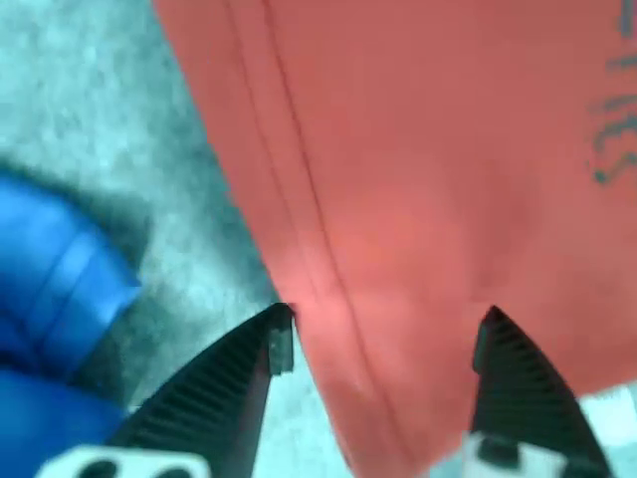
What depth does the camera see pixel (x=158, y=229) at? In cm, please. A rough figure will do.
10
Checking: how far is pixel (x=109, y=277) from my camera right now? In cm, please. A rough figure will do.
9
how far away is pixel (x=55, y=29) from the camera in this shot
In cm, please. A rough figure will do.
8
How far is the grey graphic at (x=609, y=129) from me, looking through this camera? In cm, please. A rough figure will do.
11
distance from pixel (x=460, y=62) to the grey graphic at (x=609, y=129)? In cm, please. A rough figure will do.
4
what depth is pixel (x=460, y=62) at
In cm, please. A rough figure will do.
9
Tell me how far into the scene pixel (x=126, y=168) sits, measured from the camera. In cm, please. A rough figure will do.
9
